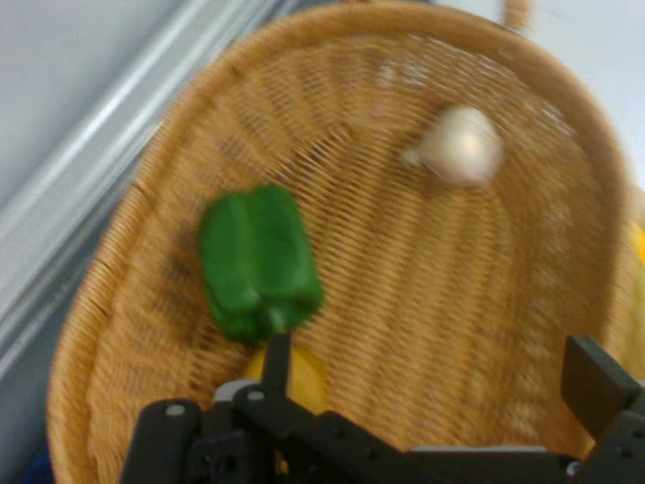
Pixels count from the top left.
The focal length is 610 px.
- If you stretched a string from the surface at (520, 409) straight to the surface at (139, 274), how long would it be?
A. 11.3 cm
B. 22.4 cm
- B.
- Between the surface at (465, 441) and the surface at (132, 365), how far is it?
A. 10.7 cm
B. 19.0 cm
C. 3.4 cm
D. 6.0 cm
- B.
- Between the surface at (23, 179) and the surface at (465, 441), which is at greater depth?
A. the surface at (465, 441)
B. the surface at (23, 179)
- B.
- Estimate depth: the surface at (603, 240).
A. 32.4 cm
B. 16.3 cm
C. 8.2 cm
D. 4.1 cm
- A.
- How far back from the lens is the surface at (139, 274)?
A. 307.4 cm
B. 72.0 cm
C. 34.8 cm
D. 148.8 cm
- C.
